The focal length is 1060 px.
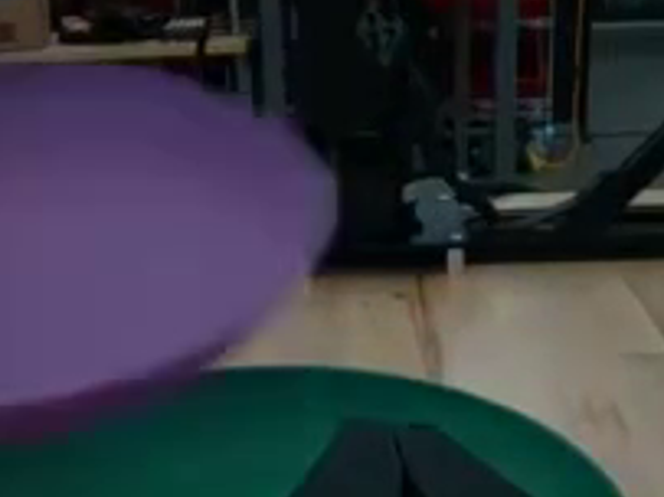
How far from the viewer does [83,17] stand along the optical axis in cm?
279.6

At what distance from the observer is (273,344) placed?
2.071ft

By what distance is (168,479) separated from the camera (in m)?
0.41

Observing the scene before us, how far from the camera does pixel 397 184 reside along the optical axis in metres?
0.76

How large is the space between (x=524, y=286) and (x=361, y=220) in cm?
12.6

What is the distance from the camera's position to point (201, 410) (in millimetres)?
423

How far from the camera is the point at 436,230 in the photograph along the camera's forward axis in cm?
76.2

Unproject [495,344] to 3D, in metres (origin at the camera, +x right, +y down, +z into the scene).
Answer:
(0.096, 0.057, 0.625)

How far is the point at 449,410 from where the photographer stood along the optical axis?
1.367 feet

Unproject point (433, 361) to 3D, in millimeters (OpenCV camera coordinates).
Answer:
(57, 64, 600)

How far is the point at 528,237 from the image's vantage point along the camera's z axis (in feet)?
2.50

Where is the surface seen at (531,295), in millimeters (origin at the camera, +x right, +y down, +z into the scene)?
(130, 32, 698)

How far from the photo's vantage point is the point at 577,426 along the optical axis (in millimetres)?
520
